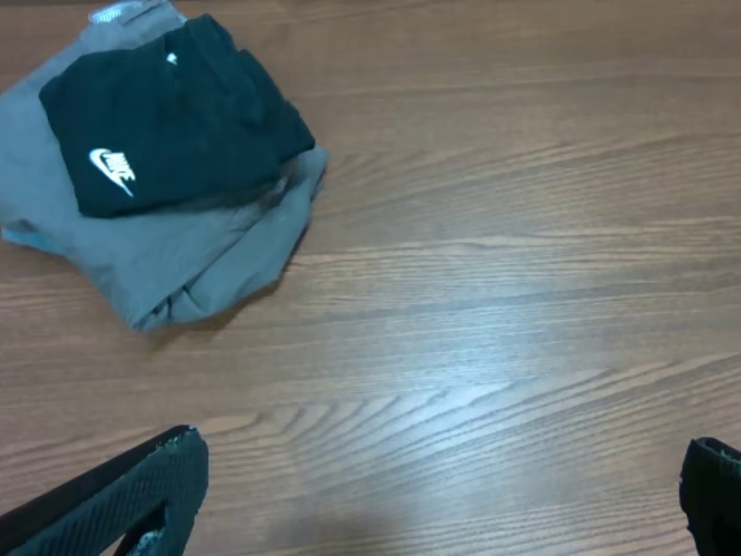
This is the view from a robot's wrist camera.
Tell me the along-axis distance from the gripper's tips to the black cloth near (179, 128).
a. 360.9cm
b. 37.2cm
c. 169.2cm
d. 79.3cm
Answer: b.
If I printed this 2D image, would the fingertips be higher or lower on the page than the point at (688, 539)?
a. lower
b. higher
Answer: b.
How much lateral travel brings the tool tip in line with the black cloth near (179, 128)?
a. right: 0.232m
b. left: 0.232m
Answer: b.
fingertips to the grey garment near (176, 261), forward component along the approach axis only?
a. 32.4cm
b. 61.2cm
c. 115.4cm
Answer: a.
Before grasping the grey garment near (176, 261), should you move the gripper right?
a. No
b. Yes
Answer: a.
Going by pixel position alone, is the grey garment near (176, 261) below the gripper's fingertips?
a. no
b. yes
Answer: a.
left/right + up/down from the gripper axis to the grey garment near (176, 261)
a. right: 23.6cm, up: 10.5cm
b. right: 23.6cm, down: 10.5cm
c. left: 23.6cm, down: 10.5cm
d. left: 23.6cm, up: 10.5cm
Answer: c.
